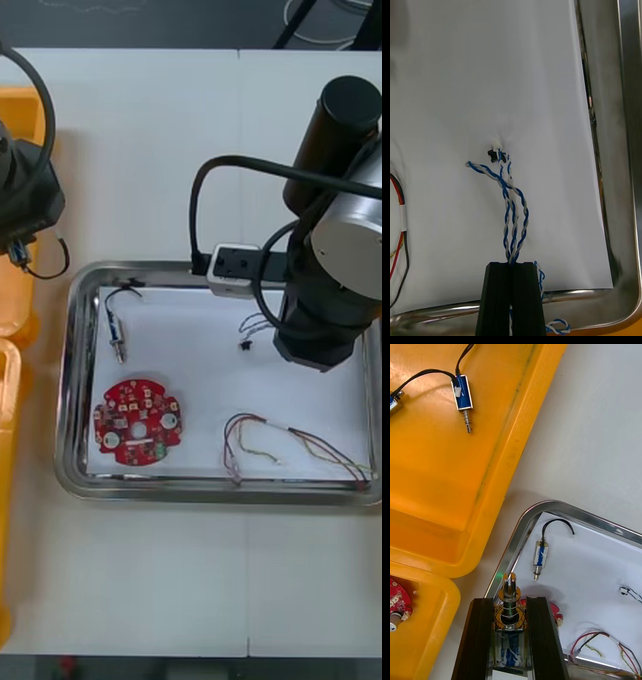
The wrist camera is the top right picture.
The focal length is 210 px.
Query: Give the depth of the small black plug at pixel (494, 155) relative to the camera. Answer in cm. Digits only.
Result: 14.9
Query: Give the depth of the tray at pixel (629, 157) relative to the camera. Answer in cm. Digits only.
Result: 11.8
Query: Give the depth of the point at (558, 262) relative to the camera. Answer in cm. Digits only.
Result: 17.4
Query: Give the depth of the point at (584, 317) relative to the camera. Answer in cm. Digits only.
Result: 16.3
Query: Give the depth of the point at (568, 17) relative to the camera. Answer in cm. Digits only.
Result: 12.3
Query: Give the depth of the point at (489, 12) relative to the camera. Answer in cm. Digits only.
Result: 12.4
